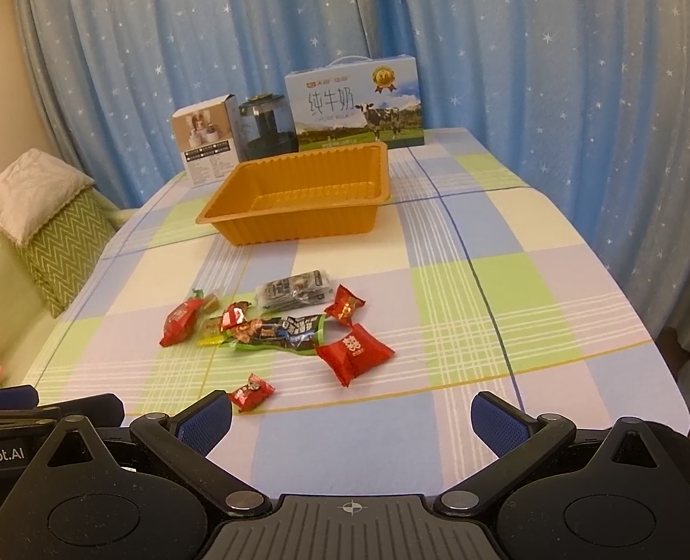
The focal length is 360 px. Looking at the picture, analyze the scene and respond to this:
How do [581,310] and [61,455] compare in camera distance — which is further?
[581,310]

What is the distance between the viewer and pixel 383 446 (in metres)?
0.261

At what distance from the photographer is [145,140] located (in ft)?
4.057

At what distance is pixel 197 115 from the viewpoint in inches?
27.92

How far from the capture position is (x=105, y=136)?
123.6cm

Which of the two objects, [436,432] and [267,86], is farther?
[267,86]

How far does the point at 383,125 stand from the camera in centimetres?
74.4

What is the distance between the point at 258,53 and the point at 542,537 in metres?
1.153

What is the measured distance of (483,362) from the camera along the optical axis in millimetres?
305

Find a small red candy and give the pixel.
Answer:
[252,391]

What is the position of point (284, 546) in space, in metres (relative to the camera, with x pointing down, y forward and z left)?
(0.039, 0.044, 0.009)

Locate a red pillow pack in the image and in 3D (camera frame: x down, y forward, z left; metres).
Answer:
(354, 354), at (0.063, 0.308, -0.008)

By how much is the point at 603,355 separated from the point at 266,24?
1.080 m

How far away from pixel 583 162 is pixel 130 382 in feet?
3.710

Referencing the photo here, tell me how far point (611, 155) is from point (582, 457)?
1.123 meters

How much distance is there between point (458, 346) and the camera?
326mm

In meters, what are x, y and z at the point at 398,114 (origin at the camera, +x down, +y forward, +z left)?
(-0.356, 0.728, -0.111)

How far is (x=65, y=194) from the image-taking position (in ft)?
3.530

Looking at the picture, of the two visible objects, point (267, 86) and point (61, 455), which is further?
point (267, 86)

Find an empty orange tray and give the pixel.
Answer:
(298, 197)
